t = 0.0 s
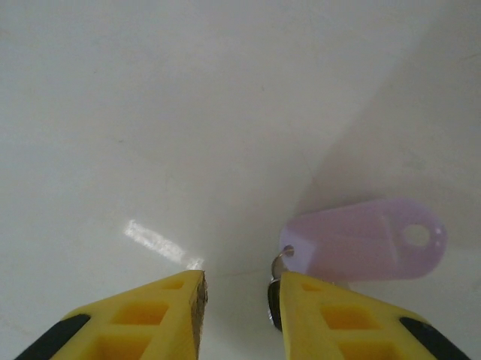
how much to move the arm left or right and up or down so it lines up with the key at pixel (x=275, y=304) right by 12 mm, then down by 15 mm
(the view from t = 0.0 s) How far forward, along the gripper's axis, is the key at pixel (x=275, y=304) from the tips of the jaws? 5 mm
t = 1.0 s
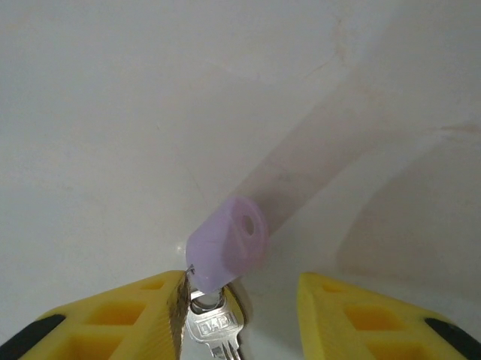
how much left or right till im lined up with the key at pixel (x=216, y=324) left by 10 mm
